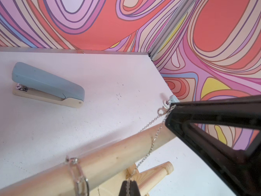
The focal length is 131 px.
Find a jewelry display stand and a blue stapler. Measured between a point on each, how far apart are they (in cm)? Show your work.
Jewelry display stand: at (37, 189), depth ~ 5.7 cm
Blue stapler: at (47, 84), depth ~ 28.6 cm
Difference in the image plane ~ 16.4 cm
Depth difference = 28.6 - 5.7 = 22.9 cm
Distance = sqrt(difference in the image plane**2 + depth difference**2) = sqrt(16.4**2 + 22.9**2) = 28.2 cm
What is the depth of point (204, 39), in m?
0.550
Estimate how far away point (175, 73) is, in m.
0.683
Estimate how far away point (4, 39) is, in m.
0.343
